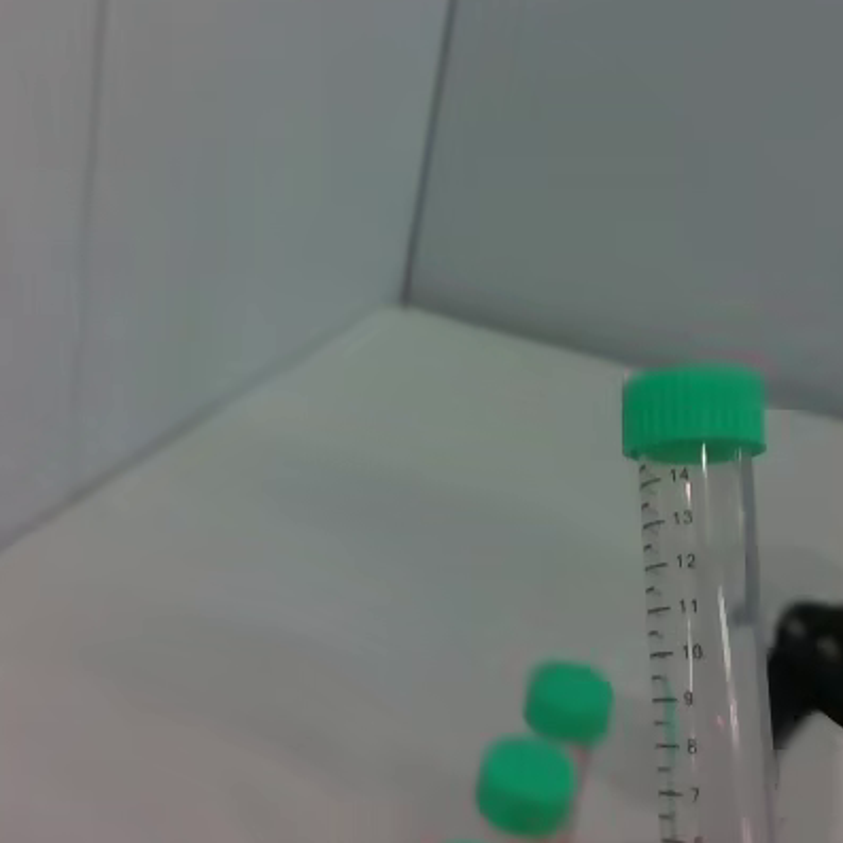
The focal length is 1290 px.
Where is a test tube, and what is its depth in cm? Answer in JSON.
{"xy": [527, 784], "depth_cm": 27.4}
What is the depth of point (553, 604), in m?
0.56
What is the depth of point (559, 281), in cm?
85.3
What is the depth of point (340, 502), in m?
0.62
